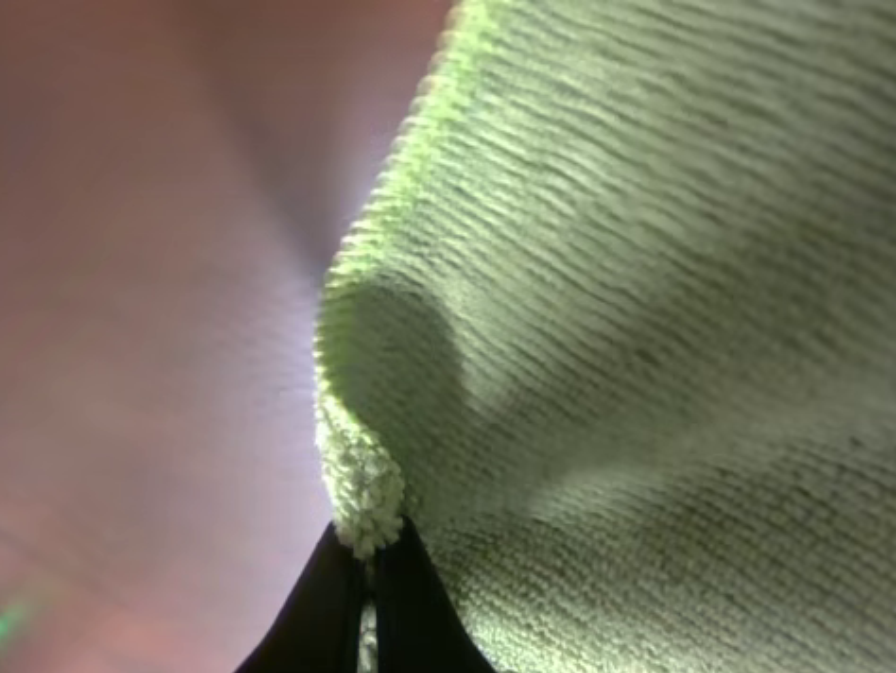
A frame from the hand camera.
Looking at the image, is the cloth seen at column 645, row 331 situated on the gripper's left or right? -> Right.
